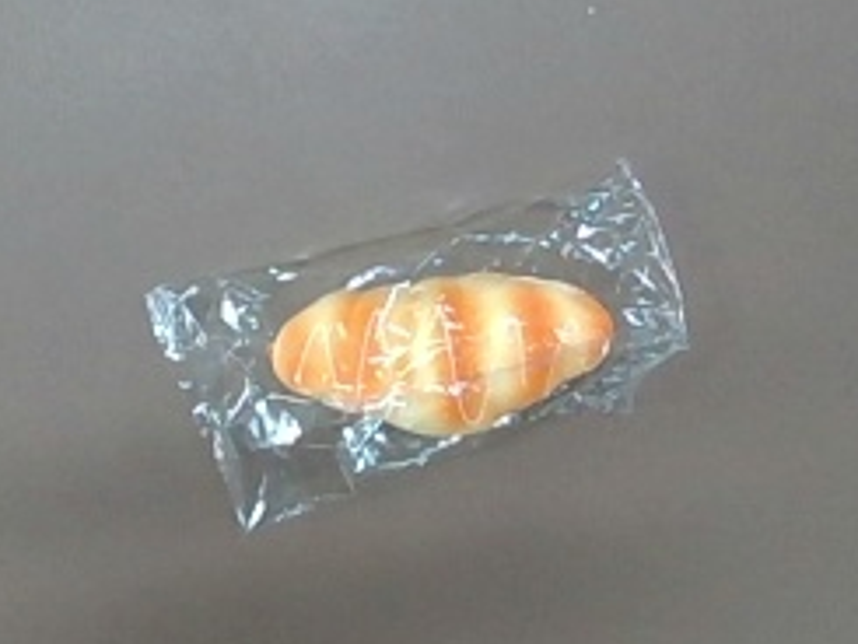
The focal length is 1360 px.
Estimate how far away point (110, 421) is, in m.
0.55
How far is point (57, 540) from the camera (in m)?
0.56
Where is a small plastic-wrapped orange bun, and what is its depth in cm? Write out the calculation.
Position in the image: (432, 348)
Endpoints: (282, 381), (615, 334)
Size in the image = √((615 - 282)² + (381 - 334)²) = 336 px
True size ≈ 13.1 cm
Depth = focal length · true size / size in the image = 1360 · 13.1 / 336 = 53.0 cm
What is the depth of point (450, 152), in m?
0.54
